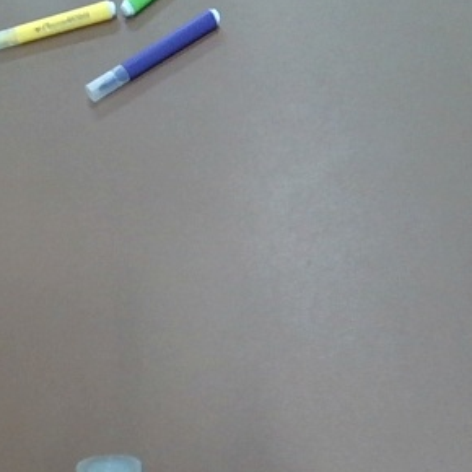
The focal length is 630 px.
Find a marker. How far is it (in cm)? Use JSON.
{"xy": [205, 21], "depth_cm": 53.4}
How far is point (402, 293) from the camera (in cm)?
35.8
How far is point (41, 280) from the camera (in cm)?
42.9
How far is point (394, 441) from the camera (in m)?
0.313
